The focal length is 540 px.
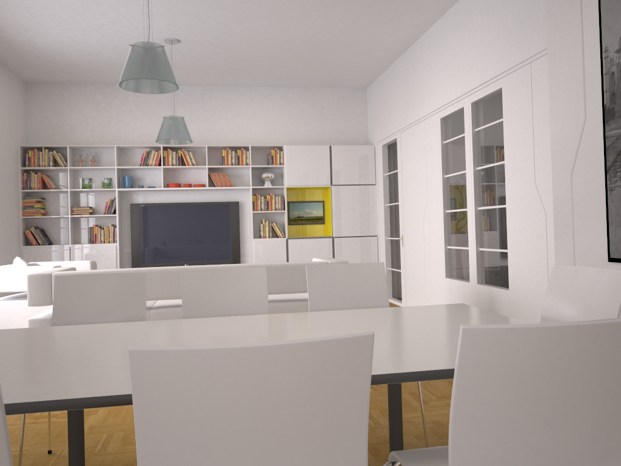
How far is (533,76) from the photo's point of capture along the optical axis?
4.39 m

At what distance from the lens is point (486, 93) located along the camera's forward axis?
5149mm

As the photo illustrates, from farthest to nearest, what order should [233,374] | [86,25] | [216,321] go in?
[86,25], [216,321], [233,374]

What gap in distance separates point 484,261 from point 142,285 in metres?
3.60

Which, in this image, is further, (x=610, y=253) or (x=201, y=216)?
(x=201, y=216)

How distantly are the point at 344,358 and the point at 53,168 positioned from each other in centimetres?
790

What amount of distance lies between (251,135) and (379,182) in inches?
86.7

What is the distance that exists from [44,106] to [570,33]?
7421 mm

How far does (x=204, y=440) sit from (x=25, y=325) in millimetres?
5237

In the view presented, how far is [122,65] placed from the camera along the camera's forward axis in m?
7.49

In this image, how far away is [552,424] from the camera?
119cm

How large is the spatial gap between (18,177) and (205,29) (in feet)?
12.2

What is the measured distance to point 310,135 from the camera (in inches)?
352

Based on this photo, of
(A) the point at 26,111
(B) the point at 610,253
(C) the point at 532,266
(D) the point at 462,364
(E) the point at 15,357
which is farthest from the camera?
(A) the point at 26,111

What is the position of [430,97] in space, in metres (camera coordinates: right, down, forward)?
(1.44, -1.49, 6.48)

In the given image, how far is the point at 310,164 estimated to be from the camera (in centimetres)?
853

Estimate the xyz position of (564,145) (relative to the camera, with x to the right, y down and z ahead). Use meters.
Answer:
(1.78, -0.54, 3.77)

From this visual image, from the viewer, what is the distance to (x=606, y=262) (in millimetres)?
3400

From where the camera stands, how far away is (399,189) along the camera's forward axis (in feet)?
25.0

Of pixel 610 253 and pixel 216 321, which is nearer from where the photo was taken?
pixel 216 321

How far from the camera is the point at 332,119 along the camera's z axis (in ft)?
29.6

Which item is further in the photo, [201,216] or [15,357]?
[201,216]

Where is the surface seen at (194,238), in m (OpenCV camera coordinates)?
(-1.82, 0.27, 8.41)
